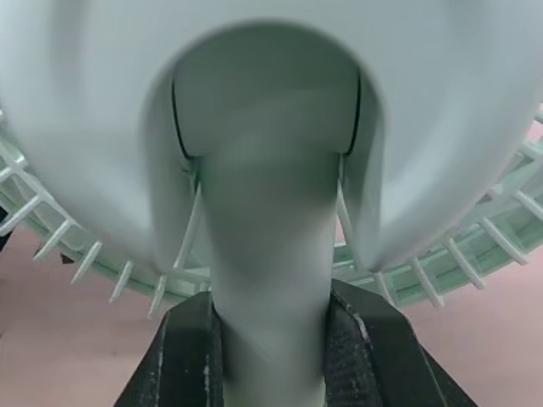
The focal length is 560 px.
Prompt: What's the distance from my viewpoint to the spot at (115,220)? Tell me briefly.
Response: About 6.0 cm from the camera.

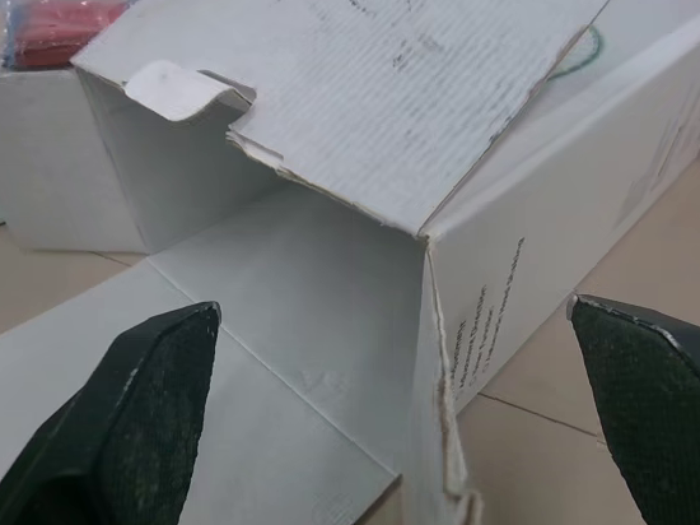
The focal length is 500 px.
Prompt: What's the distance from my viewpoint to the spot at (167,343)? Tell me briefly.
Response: About 7.6 cm from the camera.

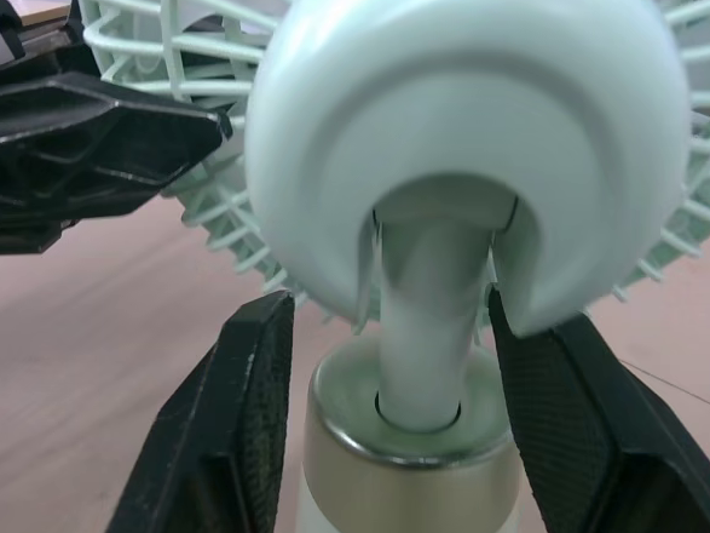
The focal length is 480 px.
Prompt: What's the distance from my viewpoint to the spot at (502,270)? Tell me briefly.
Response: About 7.2 cm from the camera.

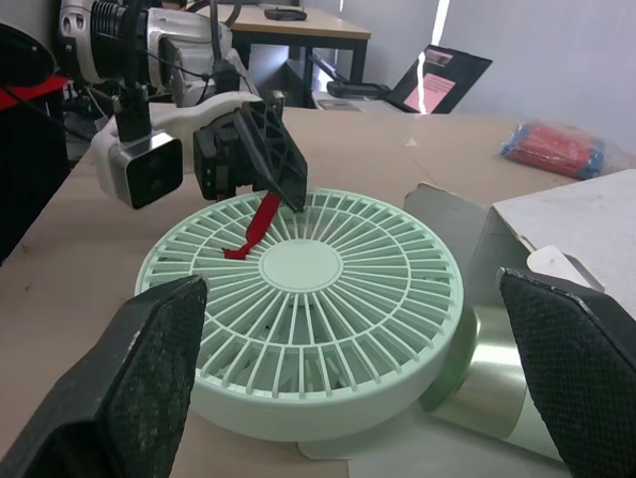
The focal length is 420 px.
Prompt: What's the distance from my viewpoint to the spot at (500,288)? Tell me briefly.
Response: About 9.9 cm from the camera.

